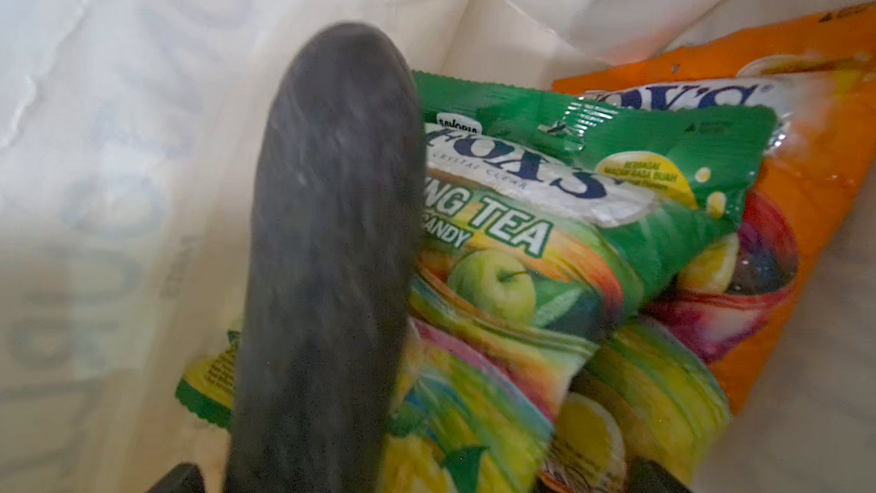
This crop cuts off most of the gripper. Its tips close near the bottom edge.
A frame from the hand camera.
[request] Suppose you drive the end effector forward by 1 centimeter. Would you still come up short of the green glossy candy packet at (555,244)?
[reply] yes
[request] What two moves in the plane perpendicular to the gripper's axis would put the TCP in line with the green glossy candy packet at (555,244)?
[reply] The sideways and vertical offset from the gripper's axis to the green glossy candy packet at (555,244) is 34 millimeters right and 40 millimeters up.
